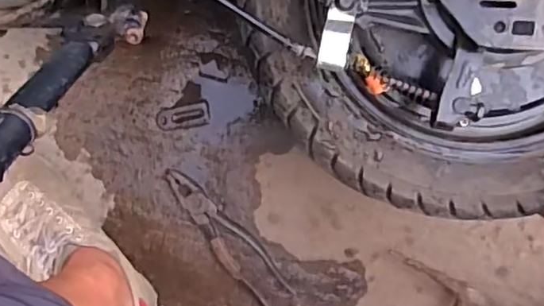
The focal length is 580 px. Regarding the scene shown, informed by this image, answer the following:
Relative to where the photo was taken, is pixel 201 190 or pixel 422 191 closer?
pixel 422 191

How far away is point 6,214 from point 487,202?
0.497 m

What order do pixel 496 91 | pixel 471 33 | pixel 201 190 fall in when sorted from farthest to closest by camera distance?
pixel 201 190 → pixel 496 91 → pixel 471 33

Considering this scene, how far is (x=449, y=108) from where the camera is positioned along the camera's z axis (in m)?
0.438

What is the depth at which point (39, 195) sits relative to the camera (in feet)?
2.074

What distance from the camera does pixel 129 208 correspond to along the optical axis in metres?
0.688

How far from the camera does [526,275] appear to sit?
719 mm

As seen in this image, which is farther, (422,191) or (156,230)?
(156,230)

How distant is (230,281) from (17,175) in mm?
277

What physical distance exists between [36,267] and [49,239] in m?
0.050

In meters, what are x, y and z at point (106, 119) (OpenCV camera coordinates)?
(-0.202, -0.040, 0.684)

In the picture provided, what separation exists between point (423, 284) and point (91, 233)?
0.375m

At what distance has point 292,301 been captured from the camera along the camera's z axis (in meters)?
0.696

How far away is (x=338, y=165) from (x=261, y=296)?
25.5 cm

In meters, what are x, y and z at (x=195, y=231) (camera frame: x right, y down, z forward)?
(-0.093, 0.093, 0.692)

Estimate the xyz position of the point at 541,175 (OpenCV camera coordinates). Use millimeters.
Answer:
(206, 16, 497)

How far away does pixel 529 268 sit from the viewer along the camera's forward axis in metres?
0.717

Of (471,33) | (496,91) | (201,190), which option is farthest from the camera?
(201,190)

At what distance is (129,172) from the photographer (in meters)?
0.687

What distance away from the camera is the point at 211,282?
691 millimetres

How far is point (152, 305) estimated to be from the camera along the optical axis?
0.668 metres

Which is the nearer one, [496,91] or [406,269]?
[496,91]

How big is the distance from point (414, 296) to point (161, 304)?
0.288m
